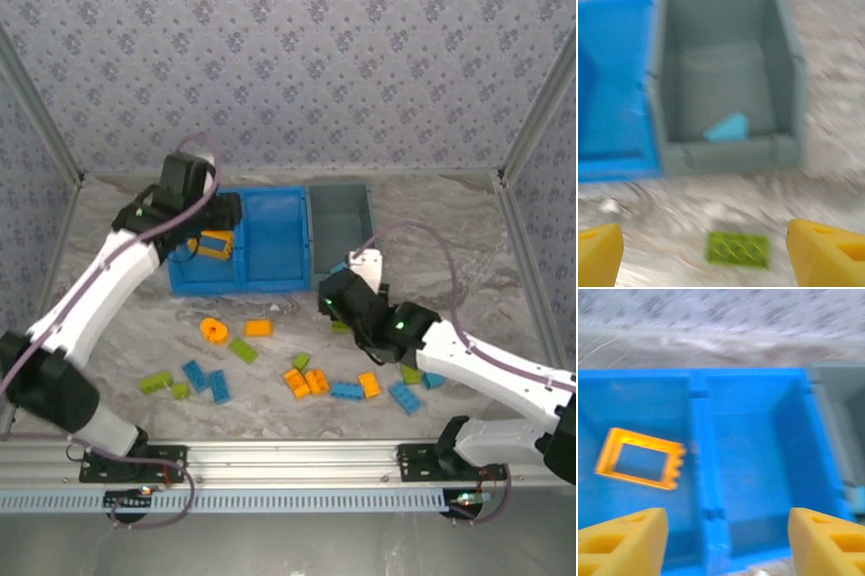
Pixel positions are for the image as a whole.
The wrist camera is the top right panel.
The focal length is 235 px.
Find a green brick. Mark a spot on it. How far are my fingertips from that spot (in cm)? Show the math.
Where the fingertips would meet: pixel (704, 232), depth: about 9.3 cm
Green brick: pixel (738, 248), depth: about 23.6 cm
Forward = object depth - fingertip depth = 23.6 - 9.3 = 14.3 cm
Right of the fingertips: about 3.7 cm
Down from the fingertips: about 7.1 cm
Straight-line distance = sqrt(forward^2 + right^2 + down^2) = sqrt(14.3^2 + 3.7^2 + 7.1^2) = 16.4 cm
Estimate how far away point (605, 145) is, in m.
0.335
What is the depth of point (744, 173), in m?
0.293
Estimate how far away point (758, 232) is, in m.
0.259
